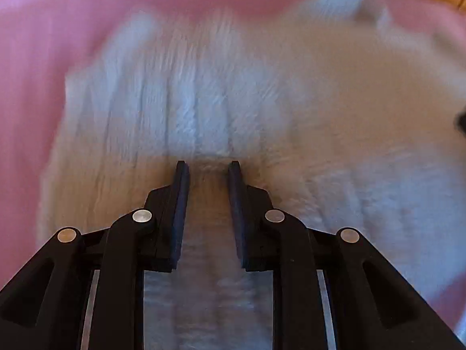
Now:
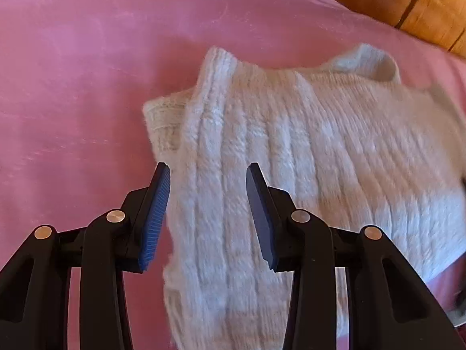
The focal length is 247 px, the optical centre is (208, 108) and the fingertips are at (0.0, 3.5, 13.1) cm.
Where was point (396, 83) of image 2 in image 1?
[382, 25]
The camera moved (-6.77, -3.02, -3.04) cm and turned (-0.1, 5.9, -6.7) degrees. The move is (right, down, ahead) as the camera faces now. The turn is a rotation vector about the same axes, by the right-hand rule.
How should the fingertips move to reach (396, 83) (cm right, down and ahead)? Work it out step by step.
Same point in image 1: (382, 25)
Lens distortion: too large to triangulate
Depth by eye: about 24.1 cm
Right of the camera: about 23.6 cm
Down from the camera: about -3.1 cm
From the fingertips = (right, down, depth) - fingertips = (23.6, -3.1, 24.1) - (0.0, 3.5, 13.1) = (23.6, -6.6, 11.0) cm
Between the fingers? no
